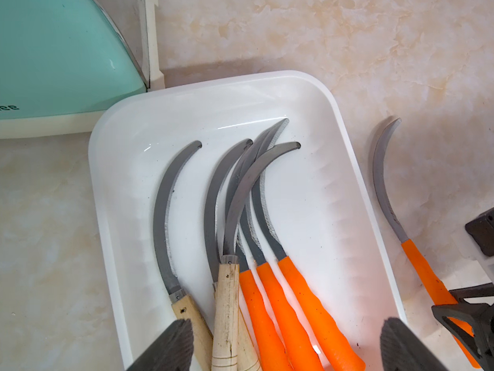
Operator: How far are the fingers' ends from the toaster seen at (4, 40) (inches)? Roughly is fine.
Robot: 10
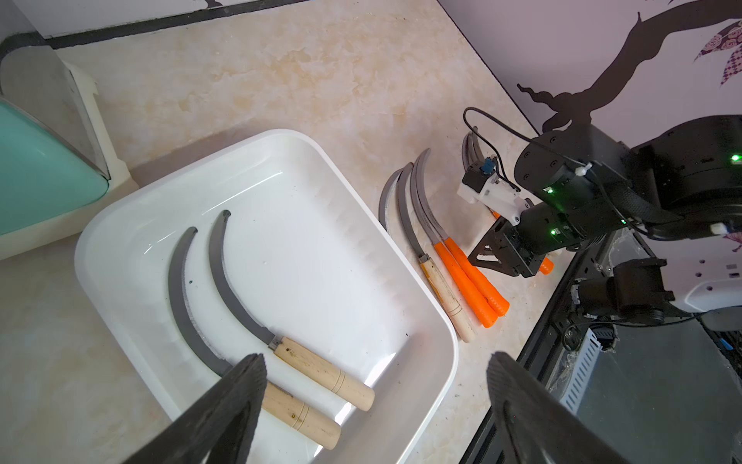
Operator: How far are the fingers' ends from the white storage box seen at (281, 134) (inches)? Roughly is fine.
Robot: 11
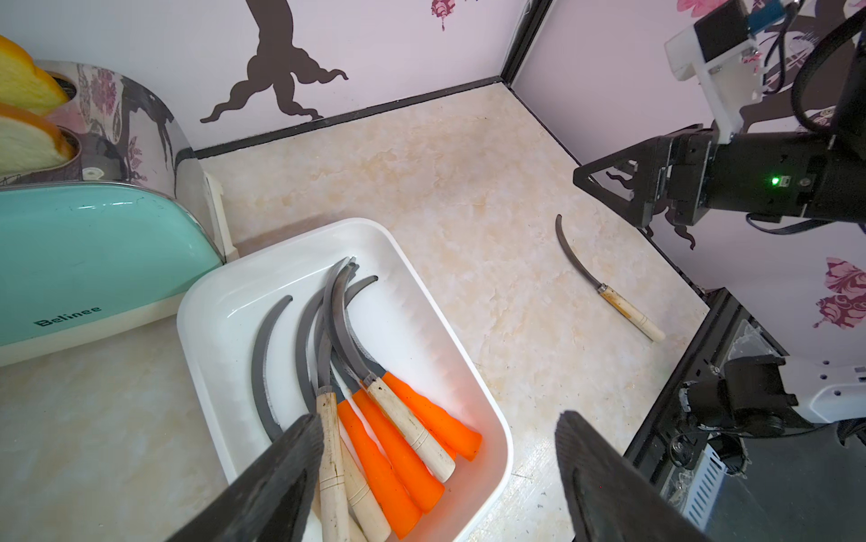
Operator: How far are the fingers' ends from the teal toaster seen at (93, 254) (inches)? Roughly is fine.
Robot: 13
